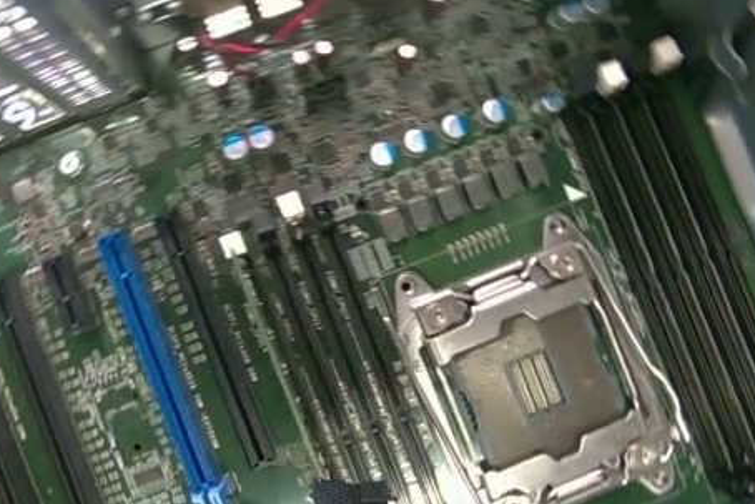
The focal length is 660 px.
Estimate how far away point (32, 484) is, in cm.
22.3
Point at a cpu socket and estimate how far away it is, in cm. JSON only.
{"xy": [551, 410], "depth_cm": 22.3}
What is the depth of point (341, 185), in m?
0.228
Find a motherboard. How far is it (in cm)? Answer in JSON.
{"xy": [426, 248], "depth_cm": 22.8}
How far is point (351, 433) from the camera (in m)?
0.220
